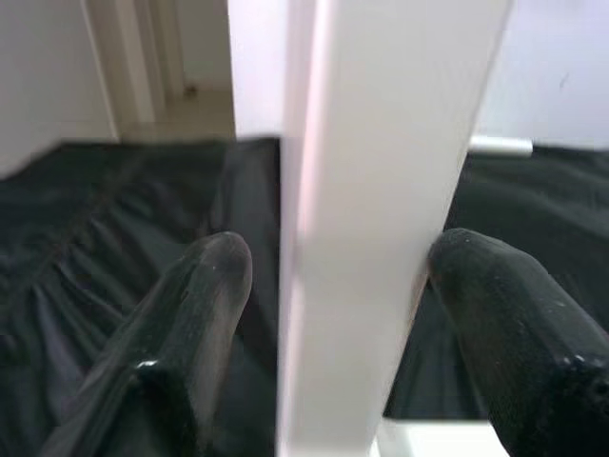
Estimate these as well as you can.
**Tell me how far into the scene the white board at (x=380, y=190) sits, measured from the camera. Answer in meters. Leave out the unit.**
0.094

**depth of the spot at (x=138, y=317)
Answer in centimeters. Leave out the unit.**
6.3

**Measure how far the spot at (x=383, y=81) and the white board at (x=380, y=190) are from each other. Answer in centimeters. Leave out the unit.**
2.5

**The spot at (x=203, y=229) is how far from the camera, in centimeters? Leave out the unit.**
44.2

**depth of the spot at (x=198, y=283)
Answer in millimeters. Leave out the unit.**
71

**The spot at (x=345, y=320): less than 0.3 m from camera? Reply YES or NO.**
YES

